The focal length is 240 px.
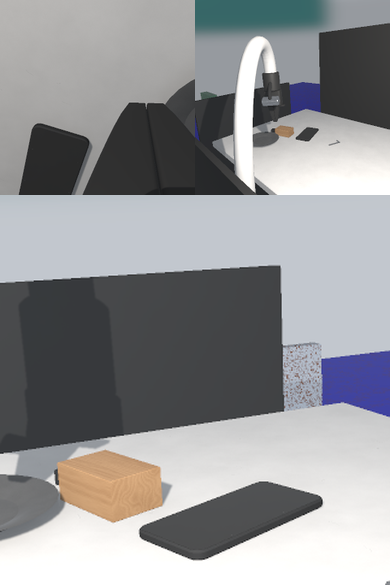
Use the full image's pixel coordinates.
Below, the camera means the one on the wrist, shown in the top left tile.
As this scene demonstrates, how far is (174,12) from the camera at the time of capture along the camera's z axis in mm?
226

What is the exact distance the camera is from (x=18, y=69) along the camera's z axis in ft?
0.920

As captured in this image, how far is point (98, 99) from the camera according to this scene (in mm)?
285

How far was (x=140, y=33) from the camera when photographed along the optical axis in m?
0.241

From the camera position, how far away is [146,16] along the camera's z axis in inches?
9.12

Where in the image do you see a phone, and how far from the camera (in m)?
(52, 167), 0.338 m

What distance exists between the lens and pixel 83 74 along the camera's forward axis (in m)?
0.272

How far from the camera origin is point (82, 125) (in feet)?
1.008

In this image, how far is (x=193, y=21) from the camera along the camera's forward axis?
0.227 meters

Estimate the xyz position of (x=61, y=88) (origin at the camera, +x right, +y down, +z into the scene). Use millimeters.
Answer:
(-41, -11, 284)
